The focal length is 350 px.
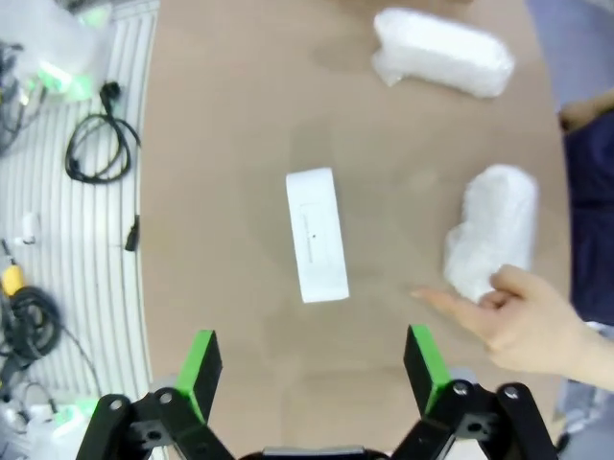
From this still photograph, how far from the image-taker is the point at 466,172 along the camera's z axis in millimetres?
411

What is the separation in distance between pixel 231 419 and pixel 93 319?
339 mm

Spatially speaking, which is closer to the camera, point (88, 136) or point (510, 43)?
point (510, 43)

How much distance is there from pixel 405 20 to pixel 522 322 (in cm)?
33.4

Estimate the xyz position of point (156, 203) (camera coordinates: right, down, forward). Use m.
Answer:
(-0.192, -0.043, 0.416)

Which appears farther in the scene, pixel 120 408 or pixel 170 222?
pixel 170 222

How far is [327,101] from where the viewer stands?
0.41 m

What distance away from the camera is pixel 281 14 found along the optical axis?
1.370 ft

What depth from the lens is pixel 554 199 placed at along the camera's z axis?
0.41 m

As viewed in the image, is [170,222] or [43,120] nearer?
[170,222]

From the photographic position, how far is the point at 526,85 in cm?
41.2

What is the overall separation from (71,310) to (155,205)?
34.5 cm

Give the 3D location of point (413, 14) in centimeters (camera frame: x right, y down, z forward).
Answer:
(12.3, -25.9, 33.7)

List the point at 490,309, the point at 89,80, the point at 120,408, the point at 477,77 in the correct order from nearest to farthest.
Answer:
the point at 120,408, the point at 490,309, the point at 477,77, the point at 89,80

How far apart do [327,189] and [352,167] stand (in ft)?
0.28

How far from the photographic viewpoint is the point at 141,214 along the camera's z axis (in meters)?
0.42

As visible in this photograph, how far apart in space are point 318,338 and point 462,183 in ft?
0.87

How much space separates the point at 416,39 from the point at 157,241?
0.39 meters

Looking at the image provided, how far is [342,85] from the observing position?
41.5cm

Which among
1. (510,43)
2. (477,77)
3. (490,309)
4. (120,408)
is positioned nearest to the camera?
(120,408)

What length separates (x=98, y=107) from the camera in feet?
1.80

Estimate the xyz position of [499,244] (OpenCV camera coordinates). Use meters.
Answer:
(0.199, 0.008, 0.328)

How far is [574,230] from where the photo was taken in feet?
1.60
